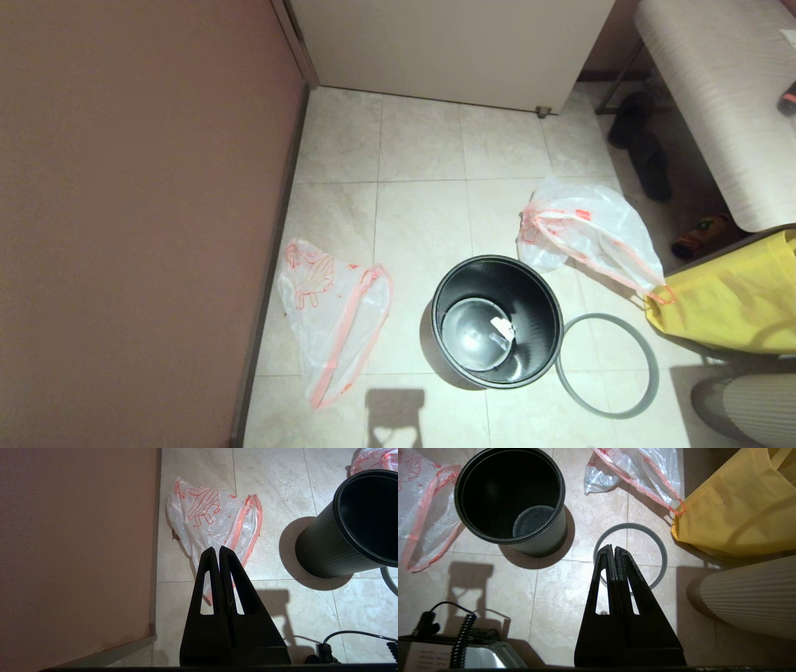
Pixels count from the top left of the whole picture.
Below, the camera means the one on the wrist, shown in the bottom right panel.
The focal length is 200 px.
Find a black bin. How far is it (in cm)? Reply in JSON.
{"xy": [491, 485], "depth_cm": 54.3}
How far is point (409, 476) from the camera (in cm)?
63.0
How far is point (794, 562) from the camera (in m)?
0.338
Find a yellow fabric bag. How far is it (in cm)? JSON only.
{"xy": [733, 504], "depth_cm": 47.6}
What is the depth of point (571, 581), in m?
0.693
